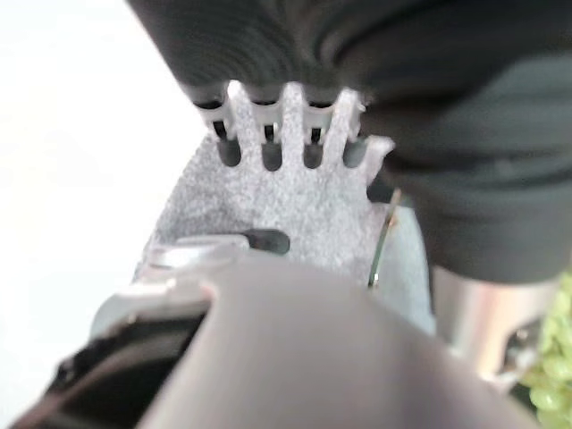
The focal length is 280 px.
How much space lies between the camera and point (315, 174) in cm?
66.3

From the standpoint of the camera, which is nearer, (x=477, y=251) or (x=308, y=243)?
(x=477, y=251)

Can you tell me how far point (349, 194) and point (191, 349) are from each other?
60.8 cm

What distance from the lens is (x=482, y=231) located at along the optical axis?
0.066 metres

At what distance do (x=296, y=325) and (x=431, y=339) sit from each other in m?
0.062

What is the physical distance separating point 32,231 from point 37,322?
0.619 ft

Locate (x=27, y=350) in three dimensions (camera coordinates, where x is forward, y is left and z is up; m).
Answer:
(0.571, 0.555, -0.249)

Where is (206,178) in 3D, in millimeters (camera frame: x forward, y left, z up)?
(623, 196, 119)

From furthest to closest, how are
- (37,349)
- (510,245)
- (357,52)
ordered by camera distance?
(37,349)
(510,245)
(357,52)

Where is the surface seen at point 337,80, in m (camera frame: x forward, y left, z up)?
(0.060, -0.010, 0.033)

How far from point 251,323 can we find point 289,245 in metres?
0.504

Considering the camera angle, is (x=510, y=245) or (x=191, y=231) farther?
(x=191, y=231)

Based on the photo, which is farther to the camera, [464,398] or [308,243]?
[308,243]

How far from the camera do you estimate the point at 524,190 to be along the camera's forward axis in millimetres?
54

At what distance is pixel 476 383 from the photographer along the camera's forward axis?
0.117m

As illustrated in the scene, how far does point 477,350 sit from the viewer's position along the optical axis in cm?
10.4

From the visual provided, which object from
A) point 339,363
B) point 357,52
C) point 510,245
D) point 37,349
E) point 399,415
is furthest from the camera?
point 37,349

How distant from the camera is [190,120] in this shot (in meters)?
0.633

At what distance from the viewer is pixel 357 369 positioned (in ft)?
0.348

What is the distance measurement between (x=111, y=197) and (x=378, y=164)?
2.040 feet

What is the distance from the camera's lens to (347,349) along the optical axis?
118mm

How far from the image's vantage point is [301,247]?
649mm

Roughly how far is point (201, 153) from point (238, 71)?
610 millimetres
